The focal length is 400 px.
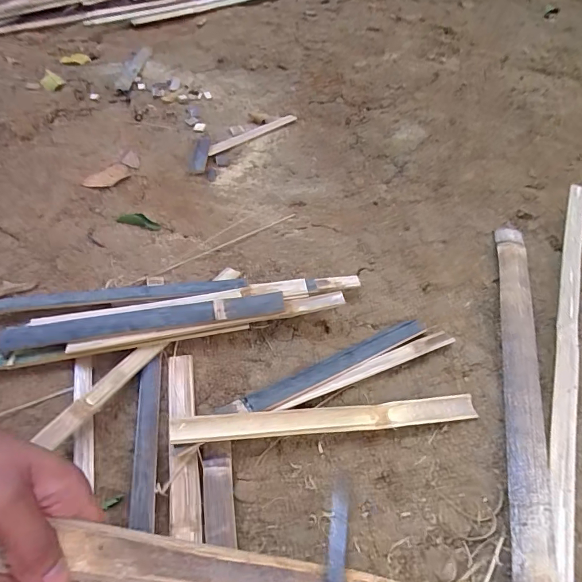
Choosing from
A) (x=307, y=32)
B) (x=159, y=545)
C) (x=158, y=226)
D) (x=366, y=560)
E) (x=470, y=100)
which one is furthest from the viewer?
(x=307, y=32)

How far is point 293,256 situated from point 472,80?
937 mm

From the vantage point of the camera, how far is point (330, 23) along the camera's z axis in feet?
5.212

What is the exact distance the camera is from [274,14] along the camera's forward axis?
5.557 ft

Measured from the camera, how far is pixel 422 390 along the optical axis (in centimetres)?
57.2

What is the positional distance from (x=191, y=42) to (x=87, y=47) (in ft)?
1.401

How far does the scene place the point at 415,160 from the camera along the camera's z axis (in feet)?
3.014

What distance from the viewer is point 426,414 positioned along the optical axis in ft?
1.766

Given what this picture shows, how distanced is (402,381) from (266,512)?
0.252 m

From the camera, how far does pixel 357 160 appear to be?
36.73 inches

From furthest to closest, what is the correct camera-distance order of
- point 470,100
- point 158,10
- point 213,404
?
point 158,10, point 470,100, point 213,404

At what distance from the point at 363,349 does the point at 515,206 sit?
1.648 feet

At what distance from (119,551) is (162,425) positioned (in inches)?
12.25

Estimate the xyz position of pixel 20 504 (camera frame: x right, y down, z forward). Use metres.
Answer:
(-0.133, 0.105, 0.199)

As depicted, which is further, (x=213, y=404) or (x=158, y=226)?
(x=158, y=226)

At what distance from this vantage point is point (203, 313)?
0.592m

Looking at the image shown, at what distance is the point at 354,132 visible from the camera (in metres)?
0.998

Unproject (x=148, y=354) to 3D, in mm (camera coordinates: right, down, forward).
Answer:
(-205, 92, 580)

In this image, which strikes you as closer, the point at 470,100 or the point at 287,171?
the point at 287,171

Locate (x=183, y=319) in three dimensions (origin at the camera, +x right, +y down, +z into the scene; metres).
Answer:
(-0.157, 0.042, 0.591)

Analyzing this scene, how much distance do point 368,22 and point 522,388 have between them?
1608 millimetres

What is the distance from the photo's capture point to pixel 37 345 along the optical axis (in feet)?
1.892

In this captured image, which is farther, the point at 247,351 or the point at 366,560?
the point at 247,351
